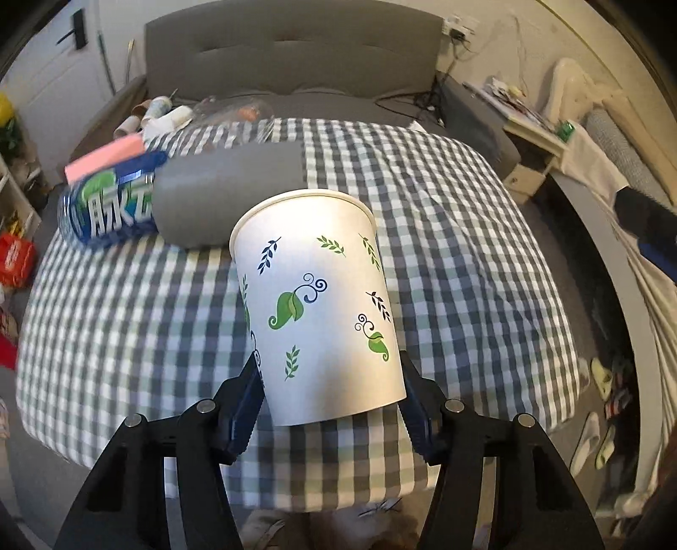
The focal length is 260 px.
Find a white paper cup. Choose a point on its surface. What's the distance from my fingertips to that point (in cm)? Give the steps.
Where the fingertips would meet: at (328, 357), depth ≈ 13.1 cm
White paper cup: at (318, 314), depth ≈ 8.3 cm
Forward = object depth - fingertip depth = 8.3 - 13.1 = -4.8 cm
Right of the fingertips ≈ -0.3 cm
Down from the fingertips ≈ -2.7 cm
Straight-line distance = √(forward² + right² + down²) = √((-4.8)² + (-0.3)² + (-2.7)²) = 5.5 cm
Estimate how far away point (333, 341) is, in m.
0.080
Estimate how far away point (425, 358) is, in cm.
16.3
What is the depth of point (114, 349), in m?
0.140
